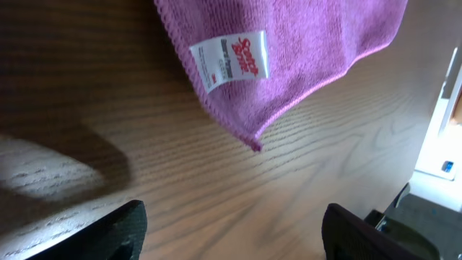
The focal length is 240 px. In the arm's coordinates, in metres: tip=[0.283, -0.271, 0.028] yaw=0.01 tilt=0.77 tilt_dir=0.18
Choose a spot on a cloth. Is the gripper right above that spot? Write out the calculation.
Cloth: pixel (325, 32)
Where the gripper would land: (180, 177)
Offset right in the picture ≈ 0.111 m
Offset up in the picture ≈ 0.075 m
Picture right, in the arm's axes = (cos(yaw), sin(yaw)) = (cos(0.01), sin(0.01)) = (1.000, 0.010)
Picture up, in the arm's axes = (-sin(yaw), cos(yaw)) = (-0.010, 1.000)
Move = offset right × picture right + offset up × picture up = 0.111 × (1.000, 0.010) + 0.075 × (-0.010, 1.000) = (0.110, 0.076) m
Goal = tip + move = (0.283, -0.271) + (0.110, 0.076) = (0.393, -0.195) m
Length of the move = √(0.110² + 0.076²) = 0.134 m
Lined up (within 0.02 m)? 0.134 ≥ 0.02, so no
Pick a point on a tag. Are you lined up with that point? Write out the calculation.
Tag: pixel (229, 55)
Where the gripper would land: (180, 177)
Offset right in the picture ≈ 0.018 m
Offset up in the picture ≈ 0.061 m
Picture right, in the arm's axes = (cos(yaw), sin(yaw)) = (cos(0.01), sin(0.01)) = (1.000, 0.010)
Picture up, in the arm's axes = (-sin(yaw), cos(yaw)) = (-0.010, 1.000)
Move = offset right × picture right + offset up × picture up = 0.018 × (1.000, 0.010) + 0.061 × (-0.010, 1.000) = (0.017, 0.061) m
Goal = tip + move = (0.283, -0.271) + (0.017, 0.061) = (0.300, -0.210) m
Length of the move = √(0.017² + 0.061²) = 0.063 m
Lined up (within 0.02 m)? 0.063 ≥ 0.02, so no
